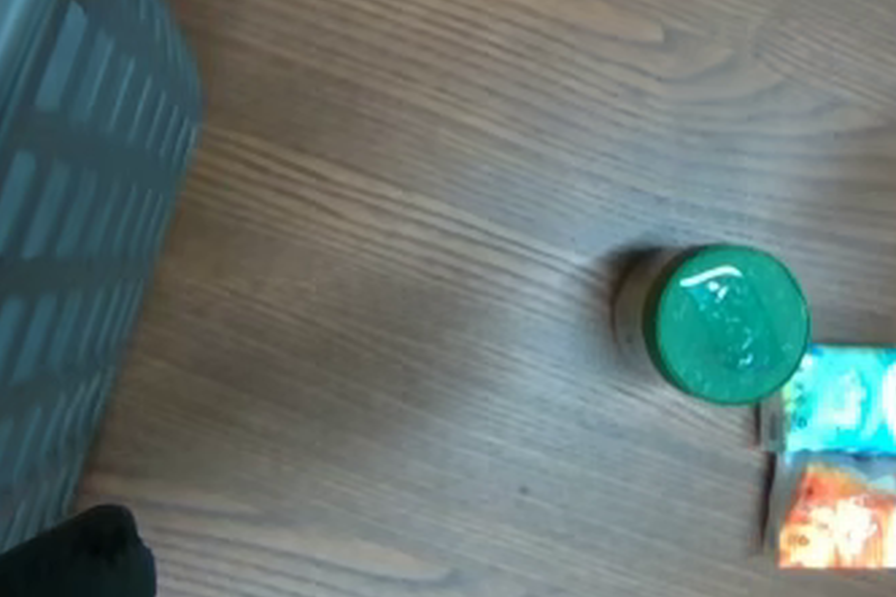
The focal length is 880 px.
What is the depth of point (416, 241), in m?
0.418
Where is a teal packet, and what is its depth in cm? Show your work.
Pixel: (835, 409)
Endpoints: (837, 448), (840, 345)
Size in pixels = sqrt((840 - 837)^2 + (448 - 345)^2) = 103 px
Actual size ≈ 4.8 cm
Distance = focal length * actual size / size in pixels = 880 * 4.8 / 103 = 41.0 cm
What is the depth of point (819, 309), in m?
0.449
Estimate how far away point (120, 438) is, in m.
0.395
